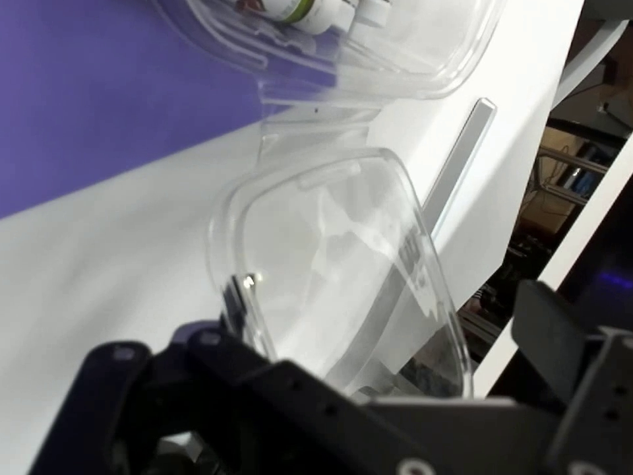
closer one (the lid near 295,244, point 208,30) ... Point 208,30
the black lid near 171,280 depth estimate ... Not found
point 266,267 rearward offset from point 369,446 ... 8.5 inches
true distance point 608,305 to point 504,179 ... 8.2 inches
